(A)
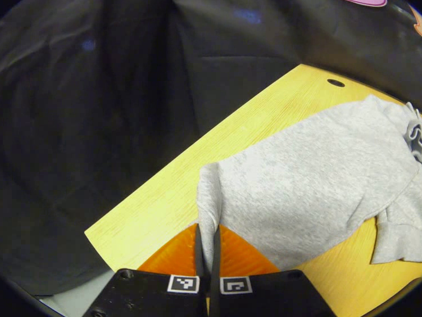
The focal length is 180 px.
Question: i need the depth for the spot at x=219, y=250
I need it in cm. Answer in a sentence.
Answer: The spot at x=219, y=250 has a depth from the camera of 10.0 cm.

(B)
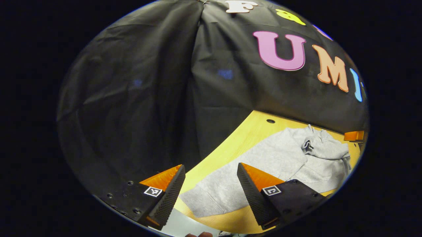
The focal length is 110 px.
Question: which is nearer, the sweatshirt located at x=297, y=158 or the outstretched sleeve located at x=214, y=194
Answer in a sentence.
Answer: Looking at the sweatshirt located at x=297, y=158 and the outstretched sleeve located at x=214, y=194, the camera sits closer to the outstretched sleeve.

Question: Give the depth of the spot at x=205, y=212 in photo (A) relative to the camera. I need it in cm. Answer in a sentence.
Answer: The range from the camera to the spot at x=205, y=212 in photo (A) is 14.3 cm.

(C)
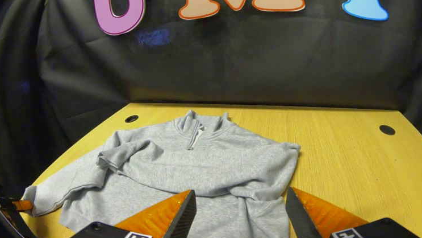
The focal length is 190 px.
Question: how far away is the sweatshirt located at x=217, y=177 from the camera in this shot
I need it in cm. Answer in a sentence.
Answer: The sweatshirt located at x=217, y=177 sits 30.0 cm from the camera.

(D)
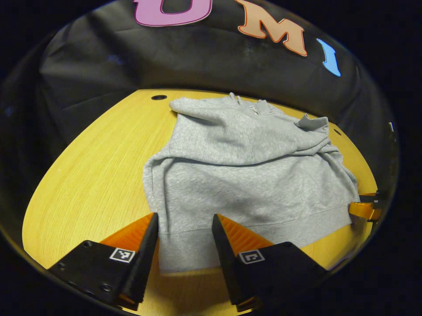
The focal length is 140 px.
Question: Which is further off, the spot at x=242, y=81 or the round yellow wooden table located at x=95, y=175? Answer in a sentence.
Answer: Between the round yellow wooden table located at x=95, y=175 and the spot at x=242, y=81, the one that lies farther from the camera is the spot at x=242, y=81.

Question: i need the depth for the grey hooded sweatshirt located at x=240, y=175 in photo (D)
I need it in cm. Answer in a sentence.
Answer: The depth of the grey hooded sweatshirt located at x=240, y=175 in photo (D) is 19.1 cm.

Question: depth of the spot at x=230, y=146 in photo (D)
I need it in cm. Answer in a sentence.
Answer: The range from the camera to the spot at x=230, y=146 in photo (D) is 21.1 cm.

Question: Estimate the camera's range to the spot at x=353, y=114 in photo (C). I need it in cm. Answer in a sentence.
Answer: The distance from the camera to the spot at x=353, y=114 in photo (C) is 44.0 cm.

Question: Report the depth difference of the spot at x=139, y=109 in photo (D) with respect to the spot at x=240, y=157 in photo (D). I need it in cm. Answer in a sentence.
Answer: Taking the spot at x=240, y=157 in photo (D) as the reference, the spot at x=139, y=109 in photo (D) is farther away by 13.0 cm.

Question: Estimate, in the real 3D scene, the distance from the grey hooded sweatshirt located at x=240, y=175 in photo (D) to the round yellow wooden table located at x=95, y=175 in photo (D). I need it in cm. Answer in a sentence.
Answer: The grey hooded sweatshirt located at x=240, y=175 in photo (D) and the round yellow wooden table located at x=95, y=175 in photo (D) are 21.6 cm apart.

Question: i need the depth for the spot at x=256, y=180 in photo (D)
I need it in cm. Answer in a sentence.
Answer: Relative to the camera, the spot at x=256, y=180 in photo (D) sits at a depth of 18.7 cm.

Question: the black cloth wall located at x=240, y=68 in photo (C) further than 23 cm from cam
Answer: yep

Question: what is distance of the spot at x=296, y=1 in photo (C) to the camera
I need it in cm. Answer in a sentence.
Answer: The spot at x=296, y=1 in photo (C) is at a depth of 36.6 cm.

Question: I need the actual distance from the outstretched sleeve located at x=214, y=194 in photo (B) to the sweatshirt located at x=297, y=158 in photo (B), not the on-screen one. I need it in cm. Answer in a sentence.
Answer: Measured point to point, the outstretched sleeve located at x=214, y=194 in photo (B) and the sweatshirt located at x=297, y=158 in photo (B) are 27.2 cm apart.

